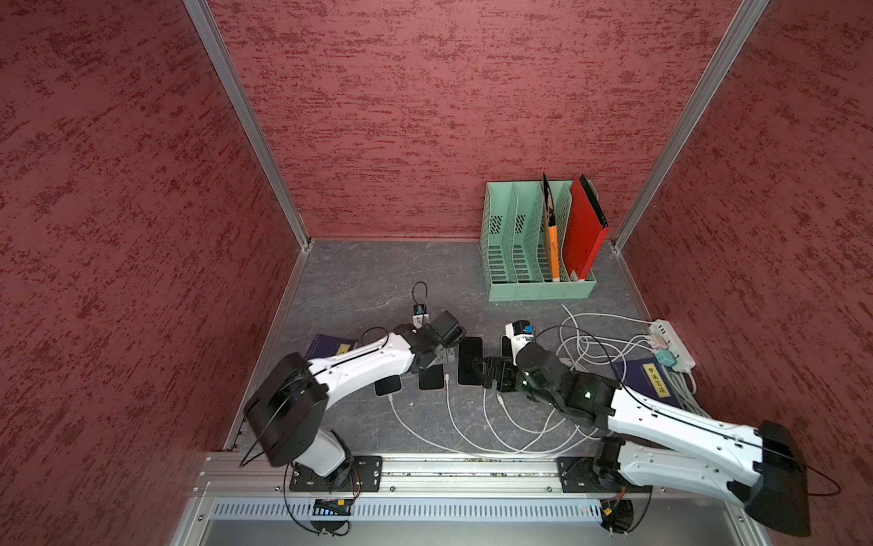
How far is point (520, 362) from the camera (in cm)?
58.4
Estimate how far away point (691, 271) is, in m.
0.919
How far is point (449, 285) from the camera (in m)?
1.111
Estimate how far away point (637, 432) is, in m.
0.510
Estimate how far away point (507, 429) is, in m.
0.824
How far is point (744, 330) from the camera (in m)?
0.754
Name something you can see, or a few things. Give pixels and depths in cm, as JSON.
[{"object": "white charging cable loose end", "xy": [518, 425], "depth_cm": 82.0}, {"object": "red folder", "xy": [589, 232], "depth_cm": 86.1}, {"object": "white power strip", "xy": [684, 361], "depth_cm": 90.0}, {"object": "white charging cable", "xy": [408, 428], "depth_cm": 81.8}, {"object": "orange black book", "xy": [552, 245], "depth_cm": 89.3}, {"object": "green plastic file organizer", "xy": [517, 265], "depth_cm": 115.5}]
